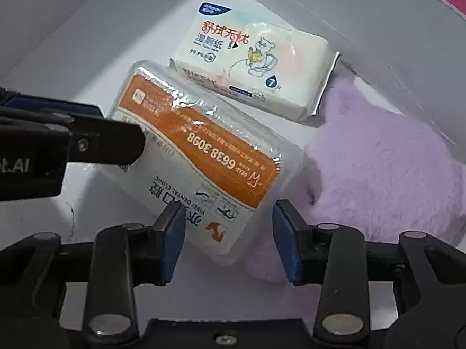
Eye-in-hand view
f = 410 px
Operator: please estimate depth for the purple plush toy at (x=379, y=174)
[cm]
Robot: About 17.3 cm from the camera.
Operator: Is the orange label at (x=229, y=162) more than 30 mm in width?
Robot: no
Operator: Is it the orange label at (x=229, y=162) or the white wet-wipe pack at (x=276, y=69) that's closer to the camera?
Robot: It's the orange label.
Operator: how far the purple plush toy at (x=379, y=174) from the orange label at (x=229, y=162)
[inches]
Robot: About 2.8 in apart.
